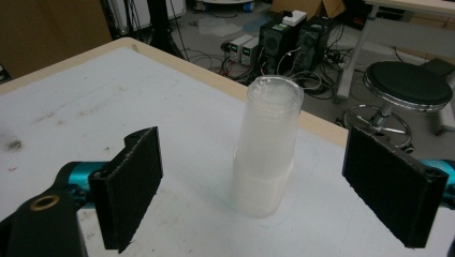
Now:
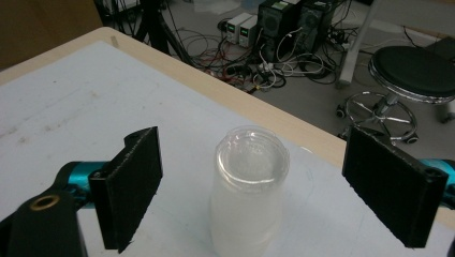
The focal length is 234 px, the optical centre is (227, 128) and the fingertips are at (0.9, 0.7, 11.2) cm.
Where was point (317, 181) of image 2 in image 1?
[321, 156]
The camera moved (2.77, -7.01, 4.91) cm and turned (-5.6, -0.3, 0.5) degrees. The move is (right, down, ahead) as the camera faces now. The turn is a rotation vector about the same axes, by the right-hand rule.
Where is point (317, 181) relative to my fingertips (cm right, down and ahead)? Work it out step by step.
Same point in image 1: (321, 156)
Lens distortion: small
With the camera's turn undone = (321, 156) rotated by (5.6, 0.3, -0.5) degrees = (322, 132)
Disparity in y = 132 − 181 = -49 px
Pixels from centre = 132 − 128 = 4 px
Depth = (focal length × move down − pixels from centre × move ahead) ÷ disparity = (234 × (-7.01) − 4 × 4.91) ÷ (-49) = (-1640.34 − 19.64) ÷ (-49) = -1659.98 ÷ (-49) = 33.9 cm
Right of the camera = (x − centre x) × depth ÷ focal length = (317 − 227) × 33.9 ÷ 234 = 13.0 cm
Down from the camera = (y − centre y) × depth ÷ focal length = (181 − 128) × 33.9 ÷ 234 = 7.7 cm
Offset = (right, down, depth) − fingertips = (13.0, 7.7, 33.9) − (0.9, 0.7, 11.2) = (12.1, 7.0, 22.7) cm
Would closing now pinch that exact spot? no
